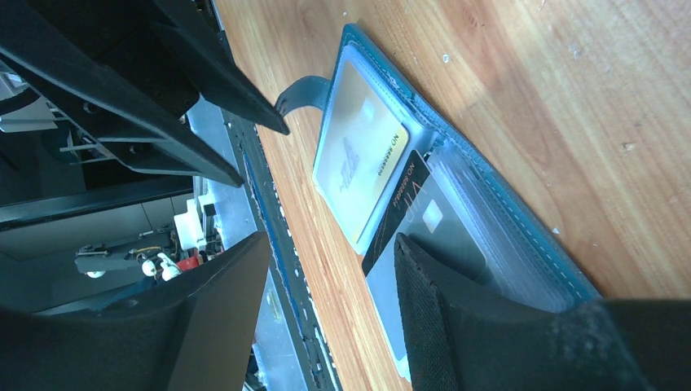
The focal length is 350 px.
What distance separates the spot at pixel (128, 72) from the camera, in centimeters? Looks like 17.9 cm.
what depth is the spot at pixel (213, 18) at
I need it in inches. 17.2 in from the camera.
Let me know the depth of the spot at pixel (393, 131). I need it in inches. It's 5.7 in away.
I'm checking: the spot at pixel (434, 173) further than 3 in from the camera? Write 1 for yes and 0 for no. 1
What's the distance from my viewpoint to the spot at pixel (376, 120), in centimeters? 15.4 cm.
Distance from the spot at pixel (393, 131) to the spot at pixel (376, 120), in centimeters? Straight line: 1.4 cm.
